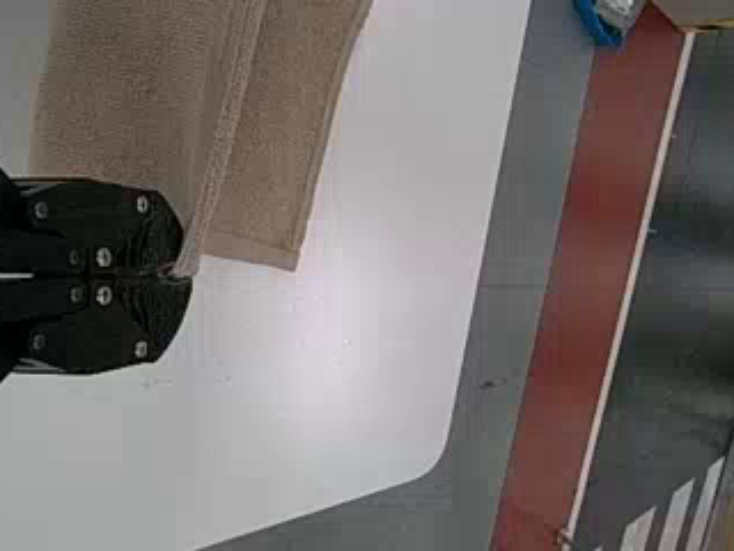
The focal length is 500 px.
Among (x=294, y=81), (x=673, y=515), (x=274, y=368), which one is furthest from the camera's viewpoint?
(x=673, y=515)

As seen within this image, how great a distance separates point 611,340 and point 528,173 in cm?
136.4

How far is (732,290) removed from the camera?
4.178 meters

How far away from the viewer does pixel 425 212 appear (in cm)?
45.3

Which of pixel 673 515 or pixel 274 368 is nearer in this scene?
pixel 274 368

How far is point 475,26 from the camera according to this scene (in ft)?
1.462

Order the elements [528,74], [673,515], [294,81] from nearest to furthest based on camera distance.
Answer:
[294,81]
[528,74]
[673,515]

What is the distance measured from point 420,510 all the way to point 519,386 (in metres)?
0.695

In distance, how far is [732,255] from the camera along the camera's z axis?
396.8 cm

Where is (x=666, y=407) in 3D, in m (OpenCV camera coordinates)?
(2.220, 0.979, 3.715)

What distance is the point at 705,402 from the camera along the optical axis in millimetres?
4383

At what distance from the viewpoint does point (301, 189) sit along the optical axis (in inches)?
13.66

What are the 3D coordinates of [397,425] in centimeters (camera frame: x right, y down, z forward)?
(3.0, 14.8, 49.1)

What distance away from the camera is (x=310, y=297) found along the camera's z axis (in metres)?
0.391

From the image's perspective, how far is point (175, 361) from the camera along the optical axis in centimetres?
33.0

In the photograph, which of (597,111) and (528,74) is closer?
(528,74)

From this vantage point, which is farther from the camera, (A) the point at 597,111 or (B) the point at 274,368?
(A) the point at 597,111

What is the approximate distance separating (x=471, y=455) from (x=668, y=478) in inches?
120.49

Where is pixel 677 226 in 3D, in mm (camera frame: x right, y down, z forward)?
(1899, -303, 3057)

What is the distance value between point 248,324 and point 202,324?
35mm

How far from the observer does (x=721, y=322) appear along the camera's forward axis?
13.652 ft

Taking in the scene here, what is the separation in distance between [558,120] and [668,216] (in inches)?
55.62

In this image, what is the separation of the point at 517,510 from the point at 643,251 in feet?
5.126
